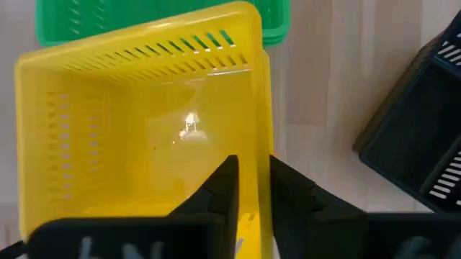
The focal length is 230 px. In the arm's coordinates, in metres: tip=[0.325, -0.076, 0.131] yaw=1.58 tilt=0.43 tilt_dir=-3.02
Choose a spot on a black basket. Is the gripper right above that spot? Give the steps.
Black basket: pixel (405, 146)
Spot straight below the gripper: (249, 159)
Offset right in the picture ≈ 0.168 m
Offset up in the picture ≈ 0.009 m
Picture right, in the arm's axes = (cos(yaw), sin(yaw)) = (cos(1.58), sin(1.58)) = (-0.009, 1.000)
Picture up, in the arm's axes = (-sin(yaw), cos(yaw)) = (-1.000, -0.009)
Move = offset right × picture right + offset up × picture up = 0.168 × (-0.009, 1.000) + 0.009 × (-1.000, -0.009) = (-0.011, 0.168) m
Goal = tip + move = (0.325, -0.076) + (-0.011, 0.168) = (0.314, 0.092) m
Distance to move = √((-0.011)² + 0.168²) = 0.168 m
Lined up (within 0.02 m)? 0.168 ≥ 0.02, so no
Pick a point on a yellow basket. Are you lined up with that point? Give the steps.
Yellow basket: pixel (142, 98)
Spot straight below the gripper: (249, 159)
Offset right in the picture ≈ -0.092 m
Offset up in the picture ≈ 0.052 m
Picture right, in the arm's axes = (cos(yaw), sin(yaw)) = (cos(1.58), sin(1.58)) = (-0.009, 1.000)
Picture up, in the arm's axes = (-sin(yaw), cos(yaw)) = (-1.000, -0.009)
Move = offset right × picture right + offset up × picture up = -0.092 × (-0.009, 1.000) + 0.052 × (-1.000, -0.009) = (-0.051, -0.092) m
Goal = tip + move = (0.325, -0.076) + (-0.051, -0.092) = (0.274, -0.168) m
Distance to move = √((-0.051)² + (-0.092)²) = 0.105 m
Lined up (within 0.02 m)? 0.105 ≥ 0.02, so no
